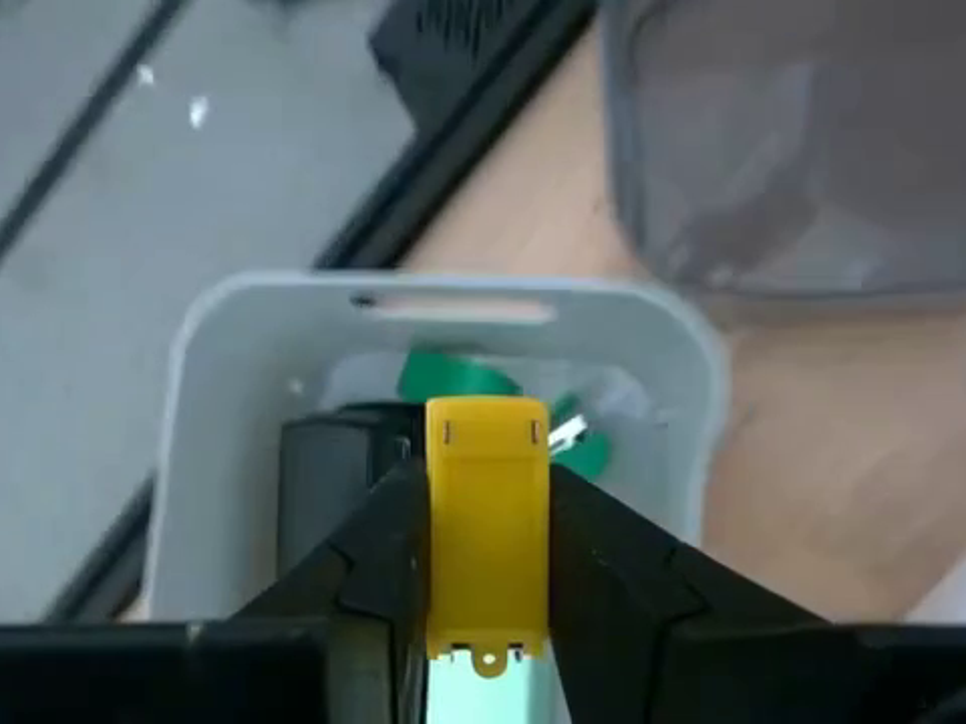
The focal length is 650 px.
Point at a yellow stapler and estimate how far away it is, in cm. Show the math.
Location: (486, 501)
Edge pixels: (487, 397), (487, 676)
Size in pixels = 676 - 397 = 279 px
Actual size ≈ 3.9 cm
Distance from the camera = focal length × actual size / size in pixels = 650 × 3.9 / 279 = 9.1 cm
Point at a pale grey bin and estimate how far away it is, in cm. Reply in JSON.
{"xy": [220, 383], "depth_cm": 19.3}
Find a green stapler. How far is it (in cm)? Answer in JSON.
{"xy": [451, 377], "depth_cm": 22.0}
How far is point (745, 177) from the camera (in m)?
0.218
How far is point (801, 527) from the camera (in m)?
0.202
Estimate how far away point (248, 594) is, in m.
0.209
